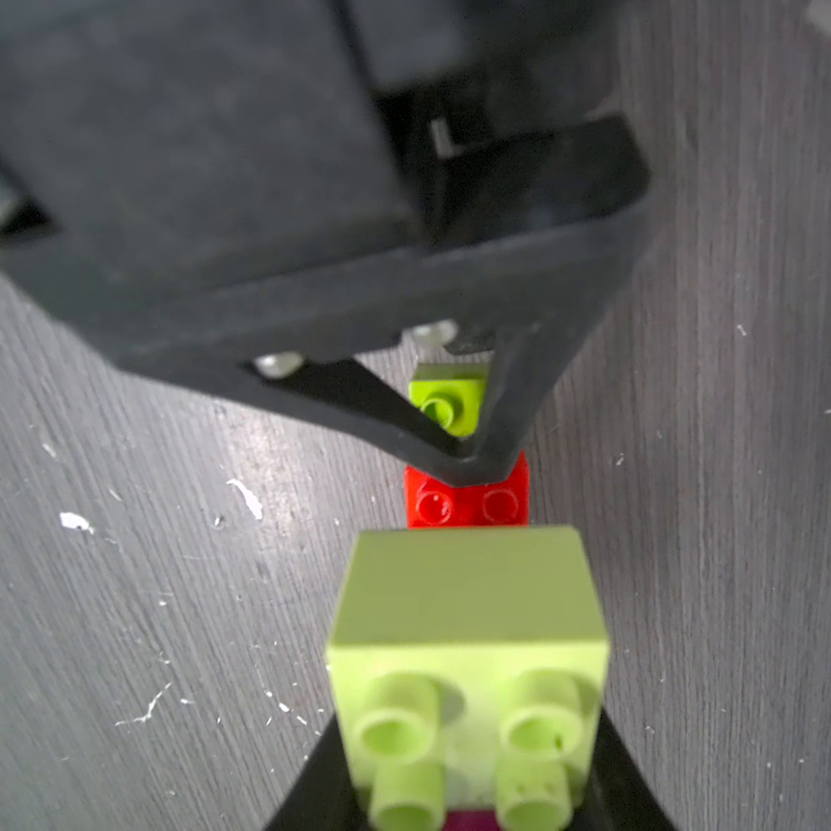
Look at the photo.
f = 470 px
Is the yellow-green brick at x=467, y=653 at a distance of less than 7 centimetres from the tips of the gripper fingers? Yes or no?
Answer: yes
